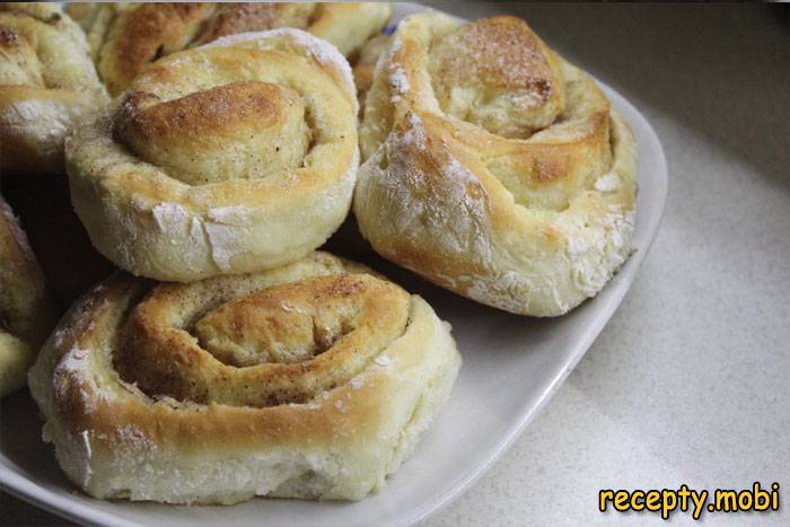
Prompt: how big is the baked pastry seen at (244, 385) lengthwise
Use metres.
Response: 0.088 metres

